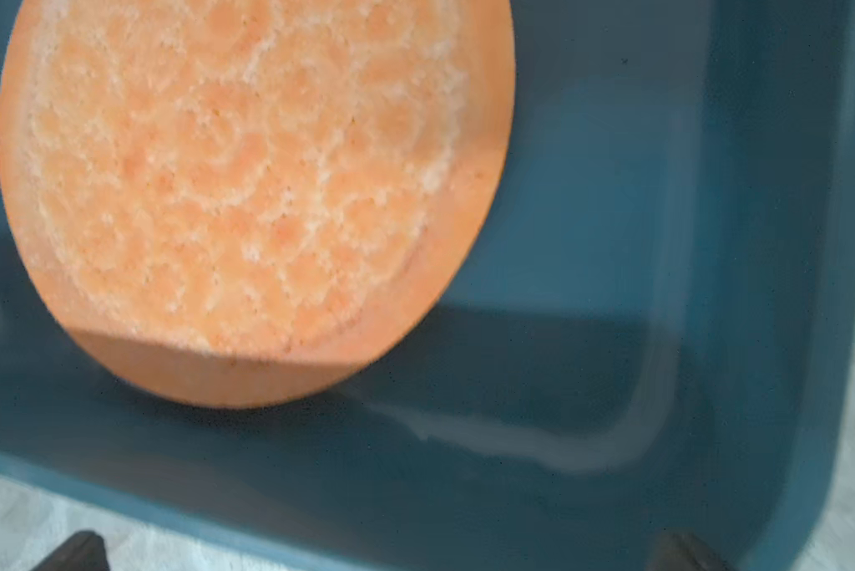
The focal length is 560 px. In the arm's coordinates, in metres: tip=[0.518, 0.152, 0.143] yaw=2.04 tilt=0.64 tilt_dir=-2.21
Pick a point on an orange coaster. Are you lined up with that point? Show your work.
Orange coaster: at (253, 95)
Going straight down, the gripper lands at: (488, 406)
Gap right in the picture ≈ -0.080 m
Gap up in the picture ≈ 0.106 m
Picture right, in the arm's axes = (cos(yaw), sin(yaw)) = (cos(2.04), sin(2.04)) = (-0.452, 0.892)
Picture up, in the arm's axes = (-sin(yaw), cos(yaw)) = (-0.892, -0.452)
Move = gap right × picture right + gap up × picture up = -0.080 × (-0.452, 0.892) + 0.106 × (-0.892, -0.452) = (-0.058, -0.119) m
New position = tip + move = (0.518, 0.152) + (-0.058, -0.119) = (0.460, 0.033) m
Length of the move = √((-0.058)² + (-0.119)²) = 0.132 m
Lined up (within 0.02 m)? 0.132 ≥ 0.02, so no
